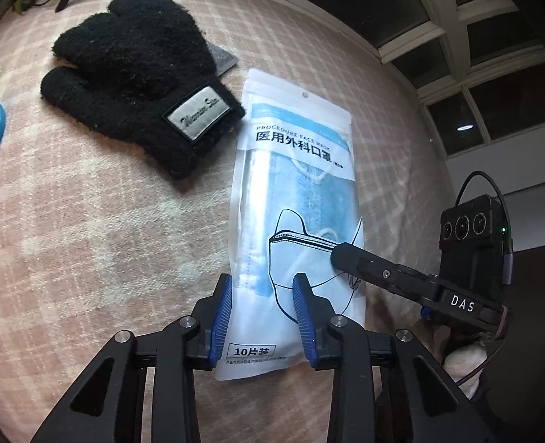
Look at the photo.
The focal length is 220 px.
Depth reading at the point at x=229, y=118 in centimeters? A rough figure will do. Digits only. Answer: 14
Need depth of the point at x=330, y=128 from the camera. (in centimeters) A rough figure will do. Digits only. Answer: 20
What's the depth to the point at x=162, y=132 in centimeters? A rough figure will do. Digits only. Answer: 11
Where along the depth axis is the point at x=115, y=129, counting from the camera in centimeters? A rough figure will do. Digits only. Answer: 10
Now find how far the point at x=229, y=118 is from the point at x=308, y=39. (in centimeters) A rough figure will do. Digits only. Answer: 33
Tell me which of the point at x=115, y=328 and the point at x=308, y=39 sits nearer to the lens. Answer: point at x=115, y=328
